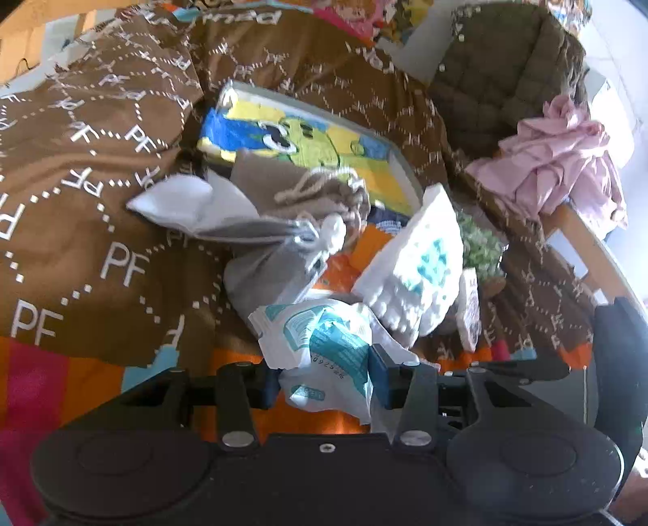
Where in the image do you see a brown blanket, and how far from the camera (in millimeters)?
(81, 161), 154 millimeters

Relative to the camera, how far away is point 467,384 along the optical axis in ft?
0.288

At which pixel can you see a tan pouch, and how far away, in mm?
[299, 190], 287 mm

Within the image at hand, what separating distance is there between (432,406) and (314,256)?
11.1cm

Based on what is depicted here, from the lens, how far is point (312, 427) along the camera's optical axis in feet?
0.586

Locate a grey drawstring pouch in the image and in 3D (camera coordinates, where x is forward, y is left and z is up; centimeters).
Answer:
(276, 258), at (18.0, 3.1, 1.2)

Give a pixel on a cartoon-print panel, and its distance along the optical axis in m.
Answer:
(307,142), 0.475 m

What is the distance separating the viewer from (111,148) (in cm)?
18.6

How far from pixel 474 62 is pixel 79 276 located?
1.073 m

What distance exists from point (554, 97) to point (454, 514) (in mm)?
978

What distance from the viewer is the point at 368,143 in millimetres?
566

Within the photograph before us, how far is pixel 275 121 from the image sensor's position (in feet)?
1.512

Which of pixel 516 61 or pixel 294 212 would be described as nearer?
pixel 294 212

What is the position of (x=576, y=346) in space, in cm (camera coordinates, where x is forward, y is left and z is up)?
(35.9, -40.5, -11.0)

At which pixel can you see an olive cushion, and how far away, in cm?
(506, 72), 64.1 cm

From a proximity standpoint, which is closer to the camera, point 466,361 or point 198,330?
point 198,330

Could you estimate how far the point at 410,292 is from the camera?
24.4 cm

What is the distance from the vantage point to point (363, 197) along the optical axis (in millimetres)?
289

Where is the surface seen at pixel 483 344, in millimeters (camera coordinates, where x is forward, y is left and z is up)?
(350, -202, -86)

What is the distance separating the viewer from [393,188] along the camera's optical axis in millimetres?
527

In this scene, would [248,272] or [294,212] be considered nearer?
[248,272]

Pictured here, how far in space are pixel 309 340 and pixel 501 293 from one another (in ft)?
1.467
